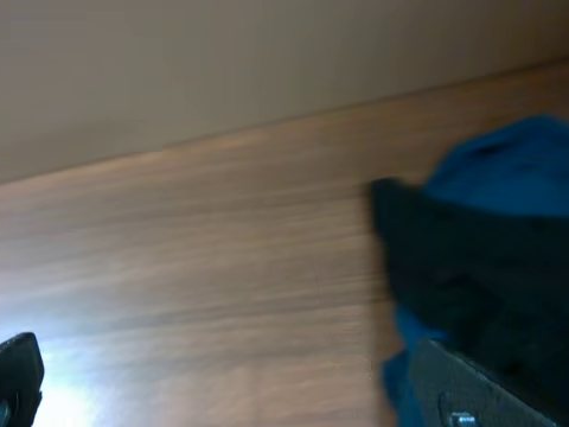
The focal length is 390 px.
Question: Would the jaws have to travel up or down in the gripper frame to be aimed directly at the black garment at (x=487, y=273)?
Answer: down

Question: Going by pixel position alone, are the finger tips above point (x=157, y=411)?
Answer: yes

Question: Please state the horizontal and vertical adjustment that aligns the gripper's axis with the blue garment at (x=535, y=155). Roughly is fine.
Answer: 28 cm to the right, 3 cm down

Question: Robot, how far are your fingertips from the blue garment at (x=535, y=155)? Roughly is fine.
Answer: roughly 39 cm

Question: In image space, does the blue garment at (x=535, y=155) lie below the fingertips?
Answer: no

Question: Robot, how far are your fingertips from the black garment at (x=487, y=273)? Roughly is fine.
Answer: roughly 31 cm

